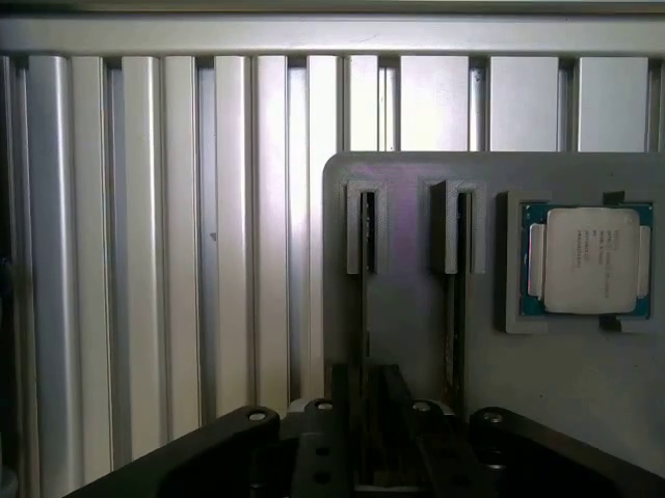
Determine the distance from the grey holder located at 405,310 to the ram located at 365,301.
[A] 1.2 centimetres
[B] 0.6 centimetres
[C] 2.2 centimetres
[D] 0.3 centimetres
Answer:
[C]
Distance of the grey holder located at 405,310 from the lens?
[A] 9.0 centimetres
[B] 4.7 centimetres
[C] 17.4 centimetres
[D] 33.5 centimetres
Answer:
[C]
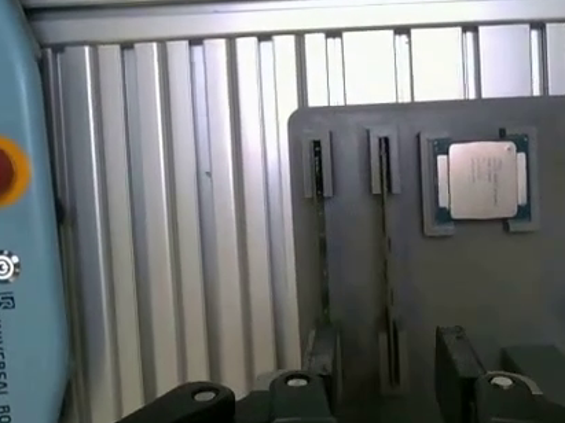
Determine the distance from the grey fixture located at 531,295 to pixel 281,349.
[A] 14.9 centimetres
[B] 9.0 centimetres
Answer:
[A]
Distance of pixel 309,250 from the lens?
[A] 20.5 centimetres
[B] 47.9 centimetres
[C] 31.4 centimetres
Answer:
[C]
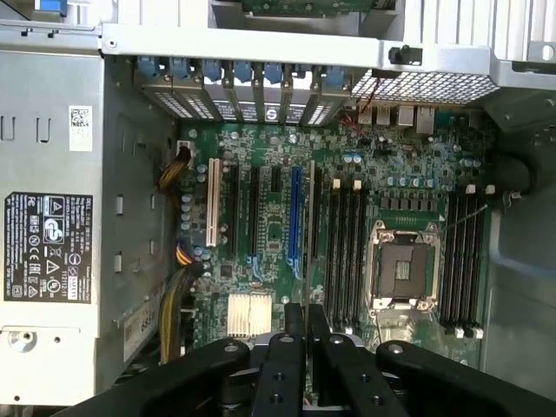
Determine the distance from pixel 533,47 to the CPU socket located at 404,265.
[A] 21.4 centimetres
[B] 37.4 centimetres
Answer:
[A]
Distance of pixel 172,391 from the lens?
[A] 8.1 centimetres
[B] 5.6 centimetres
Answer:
[A]
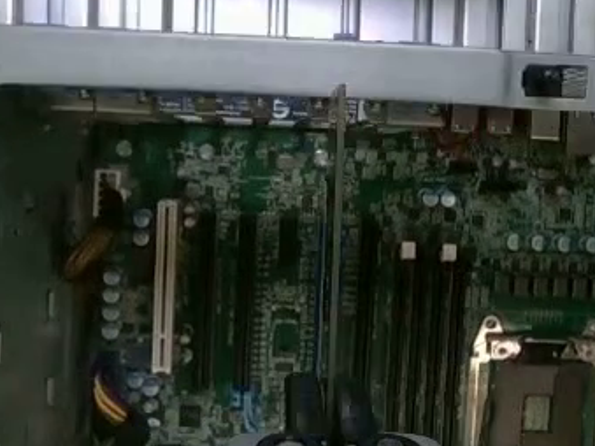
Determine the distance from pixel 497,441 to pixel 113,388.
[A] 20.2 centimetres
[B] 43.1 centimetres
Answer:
[A]
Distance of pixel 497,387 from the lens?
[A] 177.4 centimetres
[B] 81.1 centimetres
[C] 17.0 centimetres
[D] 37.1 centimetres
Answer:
[D]
